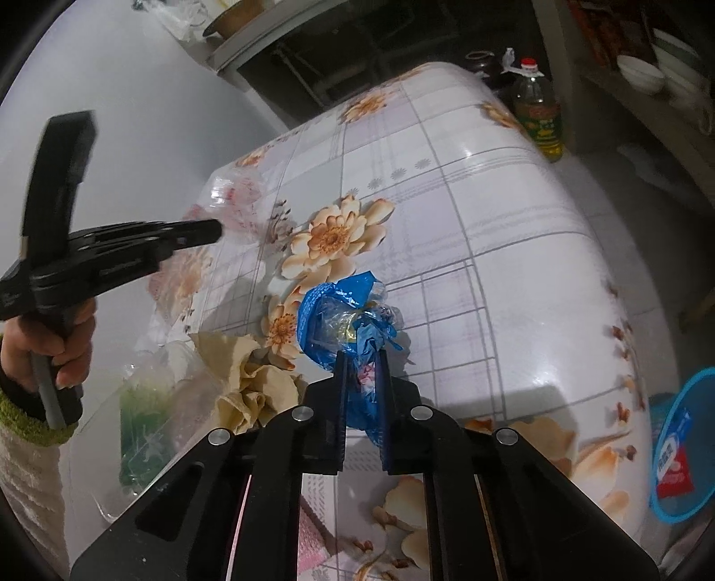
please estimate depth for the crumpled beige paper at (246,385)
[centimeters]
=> Looks like 15.8 cm.
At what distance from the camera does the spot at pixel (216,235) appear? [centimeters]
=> The camera is 18.5 cm from the spot at pixel (216,235).
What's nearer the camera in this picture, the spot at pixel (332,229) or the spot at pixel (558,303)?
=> The spot at pixel (558,303) is nearer.
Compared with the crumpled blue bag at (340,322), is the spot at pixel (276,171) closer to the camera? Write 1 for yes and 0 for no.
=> 0
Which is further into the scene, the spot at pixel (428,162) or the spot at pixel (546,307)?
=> I think the spot at pixel (428,162).
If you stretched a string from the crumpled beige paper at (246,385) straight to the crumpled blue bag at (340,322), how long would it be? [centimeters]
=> Just about 8.6 cm.
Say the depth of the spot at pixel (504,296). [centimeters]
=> Its depth is about 14.1 cm.
